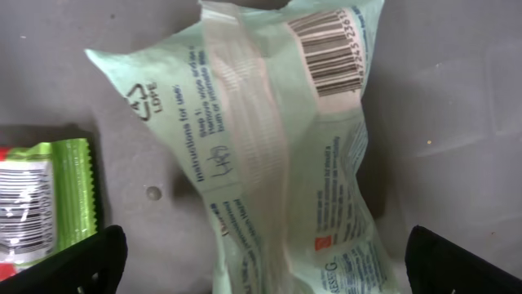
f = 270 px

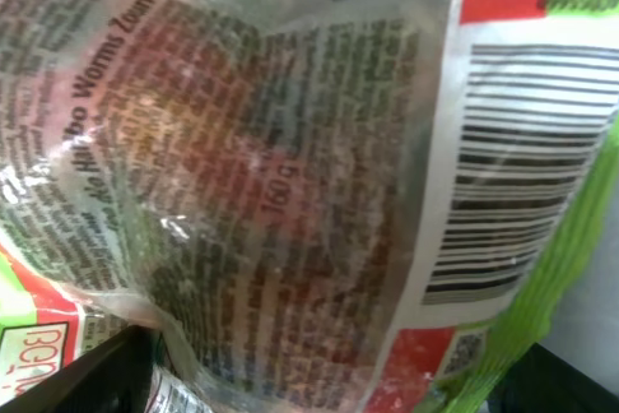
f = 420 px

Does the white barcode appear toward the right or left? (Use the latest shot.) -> Right
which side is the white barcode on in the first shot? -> Left
